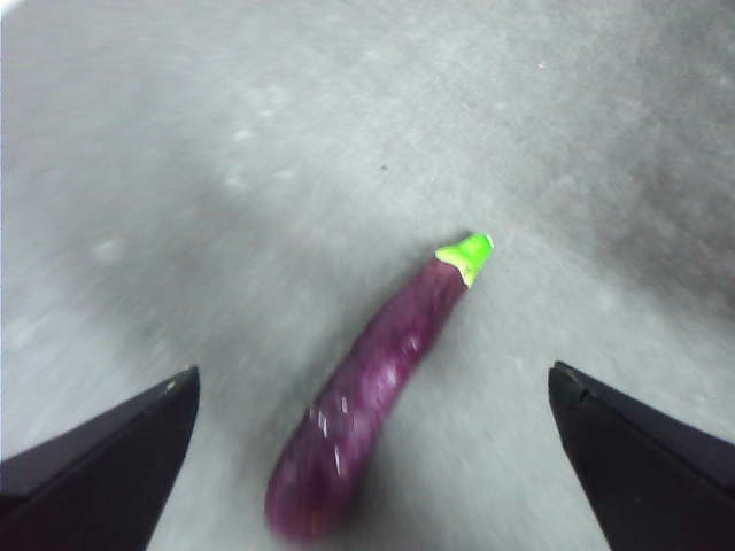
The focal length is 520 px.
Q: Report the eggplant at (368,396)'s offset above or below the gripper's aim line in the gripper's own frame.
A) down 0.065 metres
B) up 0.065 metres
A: A)
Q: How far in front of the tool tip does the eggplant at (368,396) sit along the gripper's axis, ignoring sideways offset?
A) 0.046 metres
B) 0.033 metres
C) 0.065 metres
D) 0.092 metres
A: D)
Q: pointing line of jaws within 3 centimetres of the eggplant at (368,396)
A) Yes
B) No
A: B)
